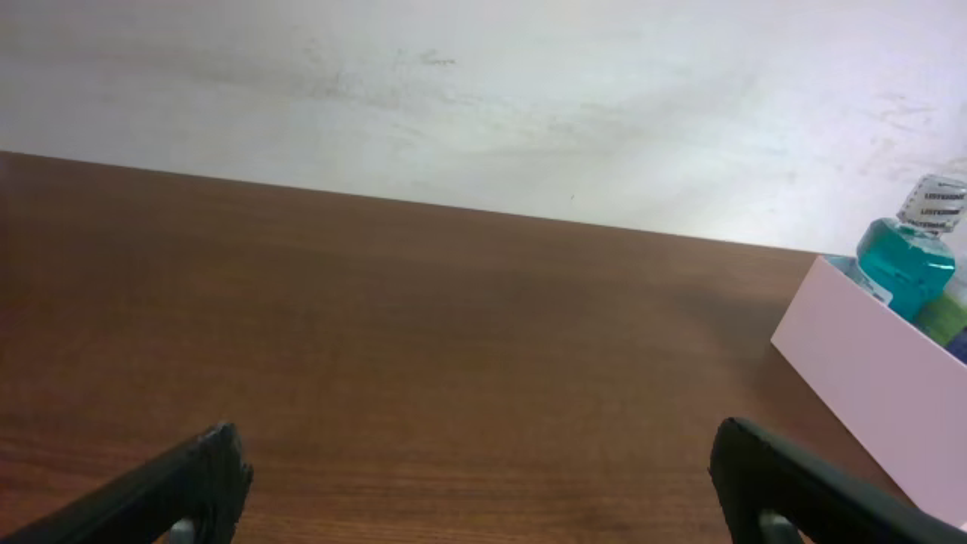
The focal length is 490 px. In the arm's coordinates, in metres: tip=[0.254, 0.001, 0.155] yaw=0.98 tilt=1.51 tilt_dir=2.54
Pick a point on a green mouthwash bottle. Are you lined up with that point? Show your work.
Green mouthwash bottle: at (904, 266)
Going straight down, the gripper lands: below the image
Offset right in the image ≈ 0.310 m
Offset up in the image ≈ 0.237 m
Image right, in the arm's axes = (cos(yaw), sin(yaw)) = (cos(0.98), sin(0.98)) = (0.557, 0.830)
Image up, in the arm's axes = (-sin(yaw), cos(yaw)) = (-0.830, 0.557)
Move = offset right × image right + offset up × image up = 0.310 × (0.557, 0.830) + 0.237 × (-0.830, 0.557) = (-0.024, 0.389) m
Goal = tip + move = (0.254, 0.001) + (-0.024, 0.389) = (0.230, 0.390) m
Distance to move = √((-0.024)² + 0.389²) = 0.390 m
Lined up (within 0.02 m)? 0.390 ≥ 0.02, so no
